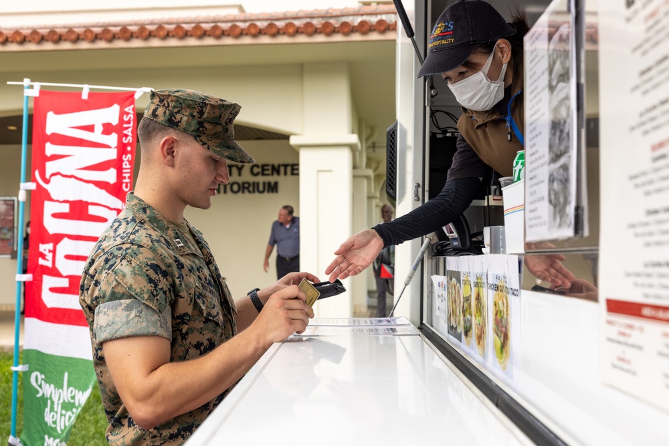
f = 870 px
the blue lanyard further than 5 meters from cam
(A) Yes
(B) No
(B)
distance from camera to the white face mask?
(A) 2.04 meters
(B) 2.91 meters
(A)
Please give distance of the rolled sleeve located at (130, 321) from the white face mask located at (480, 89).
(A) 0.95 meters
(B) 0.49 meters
(A)
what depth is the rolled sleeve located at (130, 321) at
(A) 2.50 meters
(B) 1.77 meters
(B)
